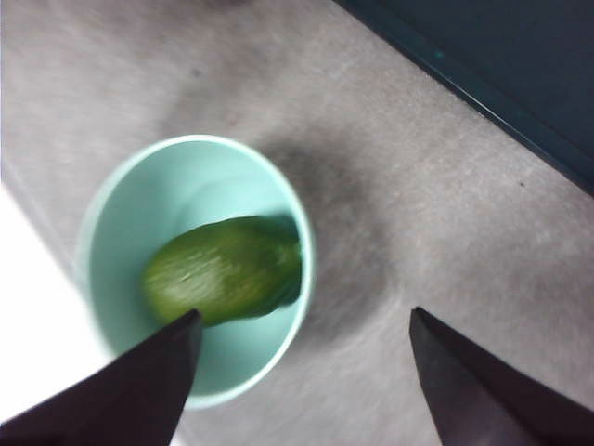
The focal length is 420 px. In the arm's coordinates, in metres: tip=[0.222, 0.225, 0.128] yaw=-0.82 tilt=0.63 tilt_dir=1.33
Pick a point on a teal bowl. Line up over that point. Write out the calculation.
Teal bowl: at (184, 183)
Spot straight below the gripper: (375, 305)
Offset right in the image ≈ -0.096 m
Offset up in the image ≈ 0.063 m
Image right, in the arm's axes = (cos(yaw), sin(yaw)) = (cos(-0.82), sin(-0.82)) = (0.682, -0.731)
Image up, in the arm's axes = (-sin(yaw), cos(yaw)) = (0.731, 0.682)
Move = offset right × image right + offset up × image up = -0.096 × (0.682, -0.731) + 0.063 × (0.731, 0.682) = (-0.019, 0.113) m
Target = tip + move = (0.222, 0.225) + (-0.019, 0.113) = (0.203, 0.338) m
Length of the move = √((-0.019)² + 0.113²) = 0.115 m
Lined up before the move (within 0.02 m)? 0.115 ≥ 0.02, so no
